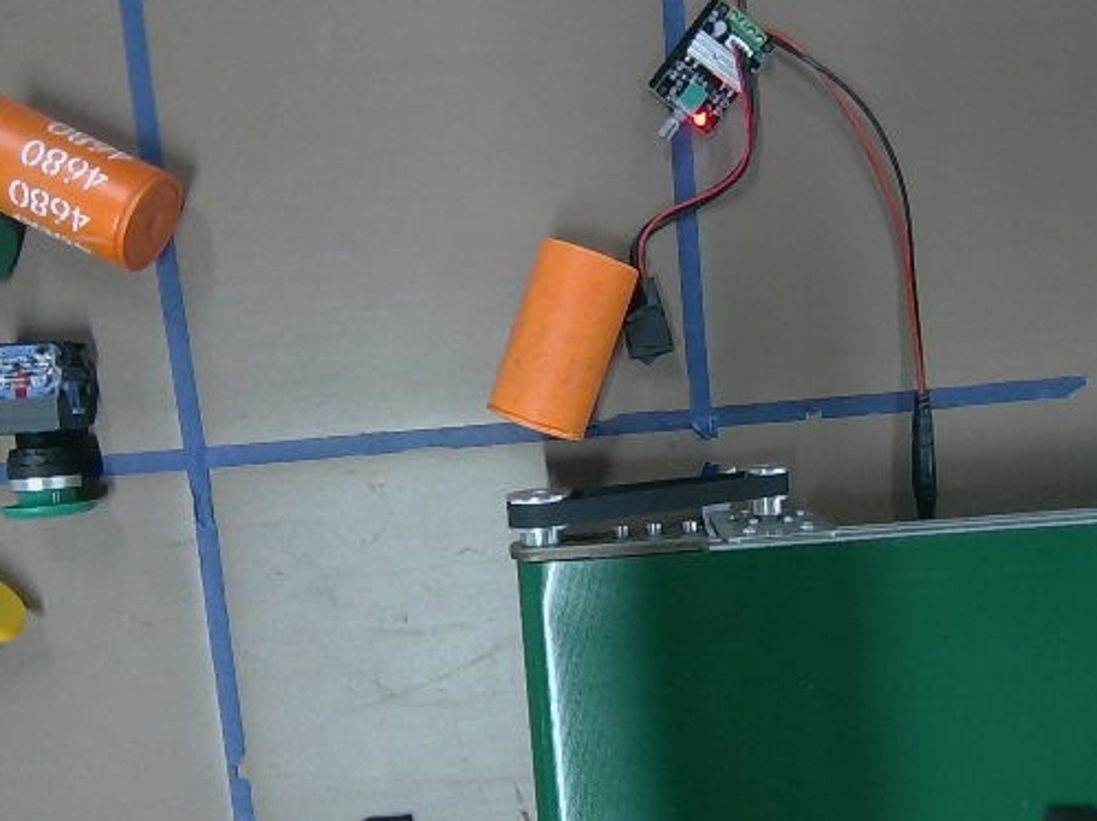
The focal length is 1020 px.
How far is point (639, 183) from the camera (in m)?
0.471
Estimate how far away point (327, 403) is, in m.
0.480
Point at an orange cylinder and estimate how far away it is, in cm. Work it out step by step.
Pixel: (23, 163)
Edge pixels: (40, 228), (83, 133)
Size in the image = sqrt((83 - 40)**2 + (228 - 133)**2) = 104 px
Actual size ~ 4.3 cm
Distance from the camera = focal length * actual size / size in the image = 1020 * 4.3 / 104 = 42.2 cm
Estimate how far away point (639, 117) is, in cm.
46.7
